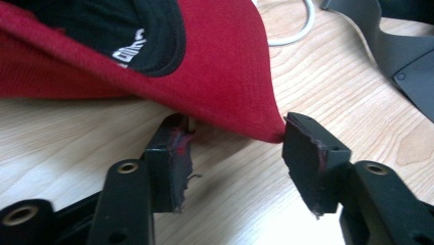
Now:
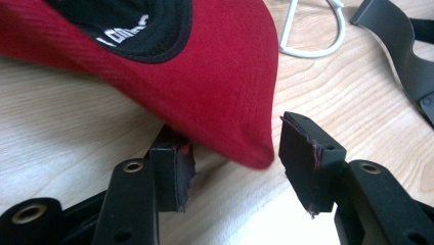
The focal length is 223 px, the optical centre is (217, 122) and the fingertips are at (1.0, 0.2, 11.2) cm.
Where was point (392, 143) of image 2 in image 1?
[365, 120]
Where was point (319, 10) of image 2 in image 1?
[287, 0]
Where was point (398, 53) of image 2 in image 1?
[369, 32]
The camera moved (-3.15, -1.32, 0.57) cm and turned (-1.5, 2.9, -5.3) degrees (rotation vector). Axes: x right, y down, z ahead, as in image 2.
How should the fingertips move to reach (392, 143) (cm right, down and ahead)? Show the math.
In image 1: (365, 120)
Lens distortion: small
Without the rotation = (365, 120) rotated by (1.5, -2.9, 5.3) degrees = (349, 127)
Disparity in x = 349 - 392 = -43 px
Pixels from centre = 349 - 217 = 132 px
Depth = (focal length × move right - pixels from centre × move ahead) / disparity = (223 × (-3.15) - 132 × 0.57) / (-43) = (-702.45 - 75.24) / (-43) = -777.69 / (-43) = 18.1 cm
Right of the camera ≈ 14.4 cm
Down from the camera ≈ 1.7 cm
From the fingertips = (right, down, depth) - fingertips = (14.4, 1.7, 18.1) - (1.0, 0.2, 11.2) = (13.4, 1.5, 6.9) cm
If I closed now, would that point be between the fingertips? no
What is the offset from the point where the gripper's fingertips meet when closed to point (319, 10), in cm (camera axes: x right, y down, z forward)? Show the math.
In image 1: (287, 0)
Lens distortion: small
Without the rotation = (287, 0) rotated by (1.5, -2.9, 5.3) degrees = (287, 1)
Disparity in x = 287 - 319 = -32 px
Pixels from centre = 287 - 217 = 70 px
Depth = (focal length × move right - pixels from centre × move ahead) / disparity = (223 × (-3.15) - 70 × 0.57) / (-32) = (-702.45 - 39.9) / (-32) = -742.35 / (-32) = 23.2 cm
Right of the camera ≈ 10.8 cm
Down from the camera ≈ -11.8 cm
From the fingertips = (right, down, depth) - fingertips = (10.8, -11.8, 23.2) - (1.0, 0.2, 11.2) = (9.8, -12.0, 12.0) cm
If I closed now, would that point be between the fingertips? no
